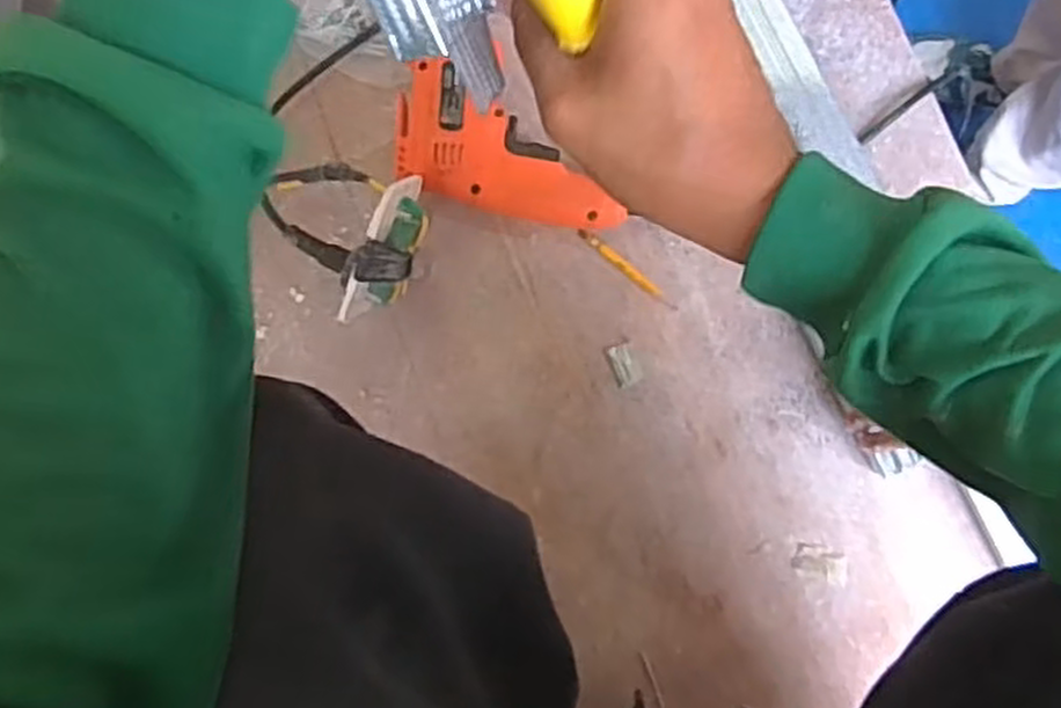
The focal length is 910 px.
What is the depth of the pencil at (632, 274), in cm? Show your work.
Edges: (581, 231), (671, 306)
Actual span across the view ≈ 9.4 cm
Span in the image = √((671 - 581)² + (306 - 231)²) = 117 px
Distance = focal length · actual span / span in the image = 910 · 9.4 / 117 = 73.1 cm
